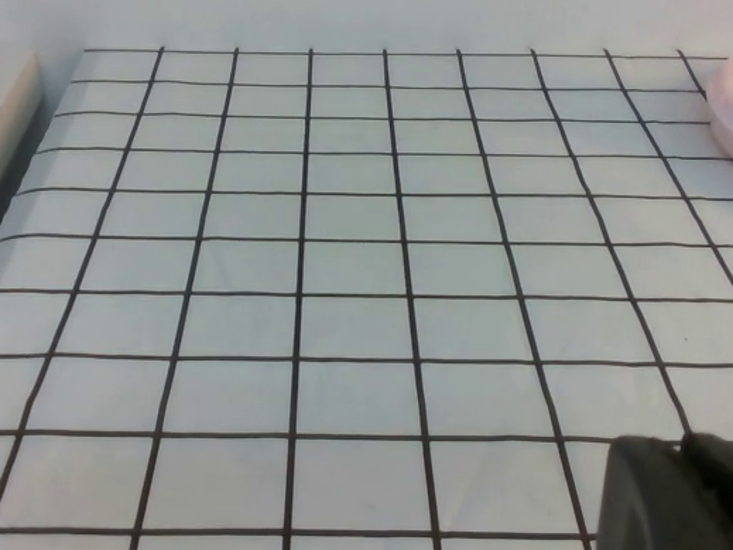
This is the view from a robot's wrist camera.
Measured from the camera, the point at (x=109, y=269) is 43.4 centimetres away.
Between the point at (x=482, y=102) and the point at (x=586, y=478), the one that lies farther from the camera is the point at (x=482, y=102).
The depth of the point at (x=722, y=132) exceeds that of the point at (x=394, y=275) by 10.8 centimetres.
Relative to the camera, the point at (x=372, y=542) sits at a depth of 32.6 centimetres.
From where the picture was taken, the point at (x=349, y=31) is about 62.9 centimetres away.
